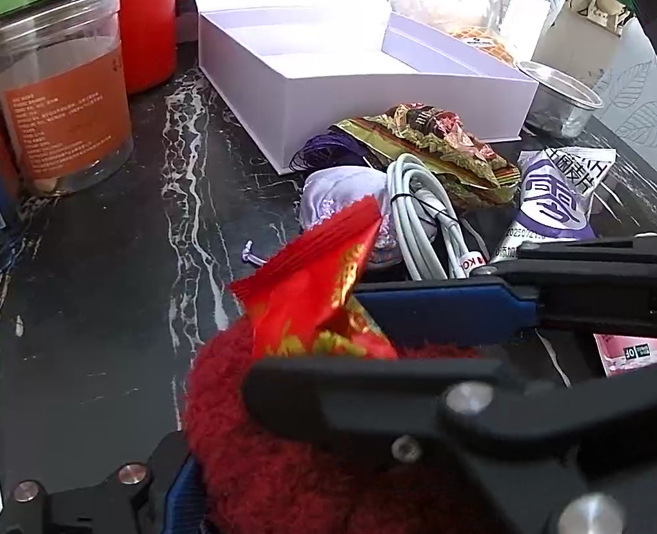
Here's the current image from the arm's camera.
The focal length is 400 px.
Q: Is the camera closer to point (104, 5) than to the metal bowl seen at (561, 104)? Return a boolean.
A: True
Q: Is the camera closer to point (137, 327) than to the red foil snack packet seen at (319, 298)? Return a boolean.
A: False
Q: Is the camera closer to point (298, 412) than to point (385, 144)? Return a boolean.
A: True
